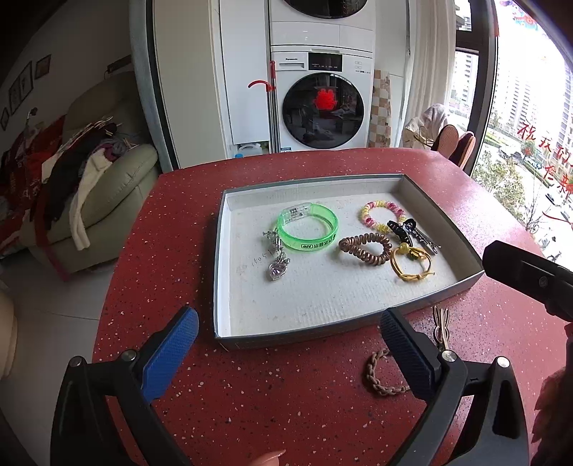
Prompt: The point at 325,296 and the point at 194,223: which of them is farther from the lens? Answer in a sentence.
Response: Of the point at 325,296 and the point at 194,223, the one with the larger depth is the point at 194,223.

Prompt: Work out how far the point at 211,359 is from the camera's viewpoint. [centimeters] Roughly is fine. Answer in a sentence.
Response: The distance from the camera to the point at 211,359 is 17 cm.

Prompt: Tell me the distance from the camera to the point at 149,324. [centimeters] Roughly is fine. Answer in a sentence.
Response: The estimated depth of the point at 149,324 from the camera is 19 cm.

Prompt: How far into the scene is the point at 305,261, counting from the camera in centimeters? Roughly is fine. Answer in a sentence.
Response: Seen from the camera, the point at 305,261 lies at a depth of 24 cm.

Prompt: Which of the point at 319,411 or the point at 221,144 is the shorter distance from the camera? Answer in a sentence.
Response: Comparing how far the point at 319,411 and the point at 221,144 are from the camera, the nearer is the point at 319,411.

